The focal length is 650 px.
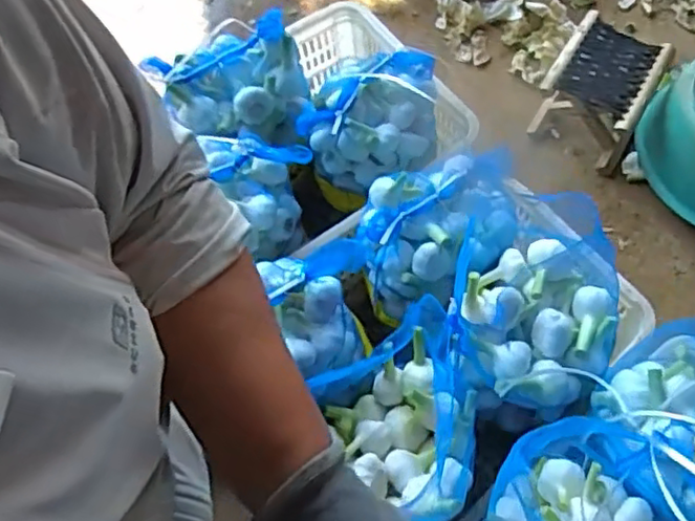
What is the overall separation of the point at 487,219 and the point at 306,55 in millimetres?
569

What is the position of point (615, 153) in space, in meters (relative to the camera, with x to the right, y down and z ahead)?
(0.566, -0.224, 1.303)

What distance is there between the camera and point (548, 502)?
2.616 feet

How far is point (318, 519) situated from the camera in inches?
14.48

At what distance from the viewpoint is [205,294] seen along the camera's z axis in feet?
1.266

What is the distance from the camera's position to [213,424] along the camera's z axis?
1.275 ft

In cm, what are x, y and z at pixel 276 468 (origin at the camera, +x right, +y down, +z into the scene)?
(-3.6, 11.1, 37.7)

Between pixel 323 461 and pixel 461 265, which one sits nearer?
pixel 323 461

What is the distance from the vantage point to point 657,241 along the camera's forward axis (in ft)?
4.404

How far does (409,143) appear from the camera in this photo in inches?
41.12

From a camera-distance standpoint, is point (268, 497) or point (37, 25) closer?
point (37, 25)

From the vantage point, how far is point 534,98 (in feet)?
4.999

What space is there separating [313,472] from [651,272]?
3.875 ft

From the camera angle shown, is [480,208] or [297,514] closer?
[297,514]

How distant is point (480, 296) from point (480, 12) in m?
0.957

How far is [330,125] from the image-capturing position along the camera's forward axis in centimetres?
102.3

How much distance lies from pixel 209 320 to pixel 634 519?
61.8 centimetres

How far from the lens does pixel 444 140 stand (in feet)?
3.784

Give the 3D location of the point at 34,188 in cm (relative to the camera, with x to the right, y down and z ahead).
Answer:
(-11.1, -2.7, 25.0)

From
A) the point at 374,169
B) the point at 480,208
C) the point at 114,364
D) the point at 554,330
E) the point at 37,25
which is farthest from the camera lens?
the point at 374,169

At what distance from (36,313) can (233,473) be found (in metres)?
0.181

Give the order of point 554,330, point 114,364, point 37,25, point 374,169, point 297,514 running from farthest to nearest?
point 374,169 > point 554,330 > point 297,514 > point 114,364 > point 37,25

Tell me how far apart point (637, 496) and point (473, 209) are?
0.425 metres
